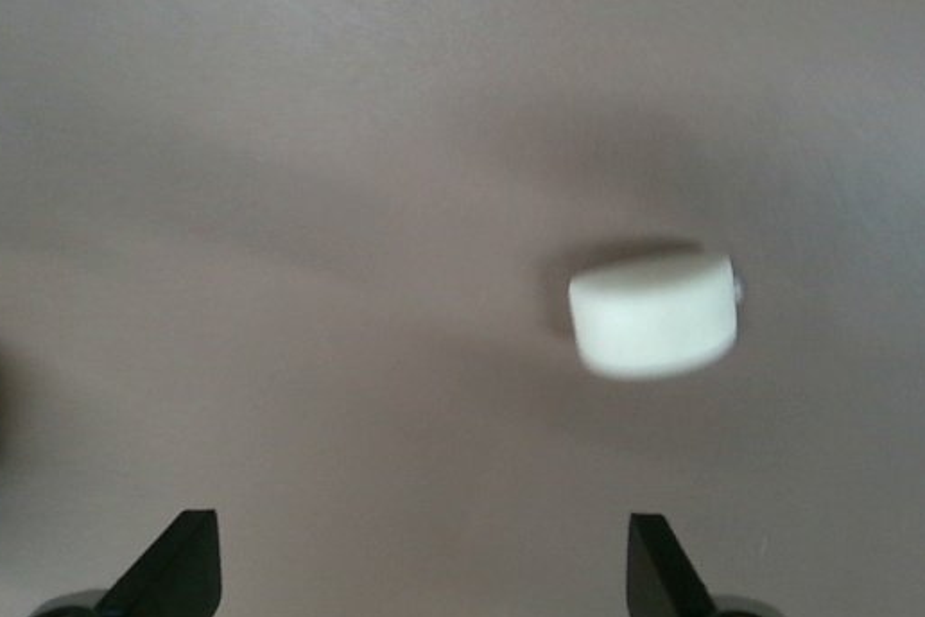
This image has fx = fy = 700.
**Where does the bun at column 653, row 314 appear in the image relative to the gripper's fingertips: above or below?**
above

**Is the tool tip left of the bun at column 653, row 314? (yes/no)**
yes

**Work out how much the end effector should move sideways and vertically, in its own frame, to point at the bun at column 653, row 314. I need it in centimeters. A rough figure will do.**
right by 8 centimeters; up by 5 centimeters

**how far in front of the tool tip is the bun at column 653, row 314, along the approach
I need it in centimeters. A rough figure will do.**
10 centimeters

